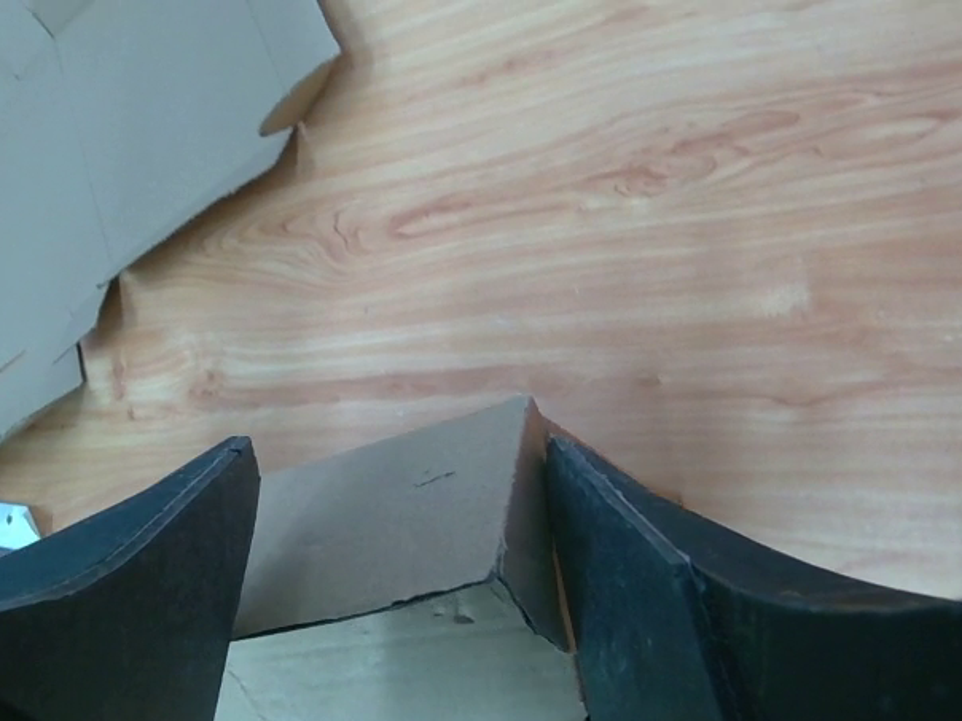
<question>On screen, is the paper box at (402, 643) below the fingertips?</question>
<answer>Yes.</answer>
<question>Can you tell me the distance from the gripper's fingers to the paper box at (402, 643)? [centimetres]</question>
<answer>3.8 cm in a straight line.</answer>
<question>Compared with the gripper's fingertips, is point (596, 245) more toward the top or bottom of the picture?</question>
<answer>Point (596, 245) is closer to the top edge than the gripper's fingertips.</answer>
